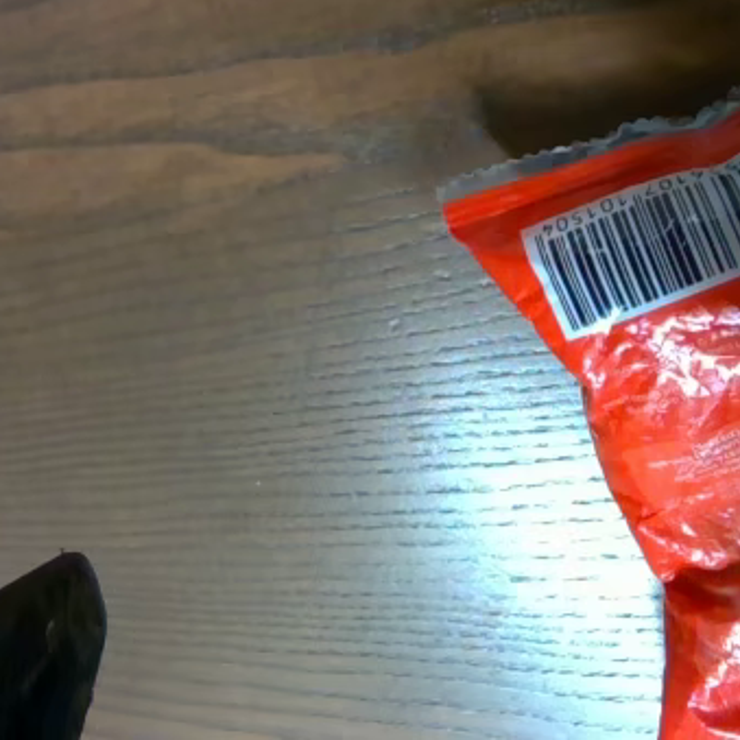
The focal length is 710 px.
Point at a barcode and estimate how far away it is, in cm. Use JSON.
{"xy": [701, 225], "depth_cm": 11.2}
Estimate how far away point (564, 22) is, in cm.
13.7
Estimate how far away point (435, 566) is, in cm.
18.6
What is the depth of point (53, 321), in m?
0.196
